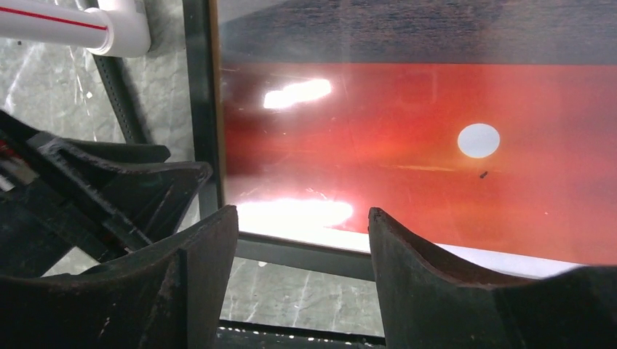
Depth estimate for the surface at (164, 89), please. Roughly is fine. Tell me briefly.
It's 29 centimeters away.
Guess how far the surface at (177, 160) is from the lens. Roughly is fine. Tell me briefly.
Somewhere near 31 centimeters.
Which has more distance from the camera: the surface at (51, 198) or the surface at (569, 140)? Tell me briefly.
The surface at (569, 140) is more distant.
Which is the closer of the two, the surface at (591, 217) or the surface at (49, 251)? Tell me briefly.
The surface at (49, 251) is in front.
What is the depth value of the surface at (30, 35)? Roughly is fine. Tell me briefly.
The surface at (30, 35) sits about 21 centimeters away.
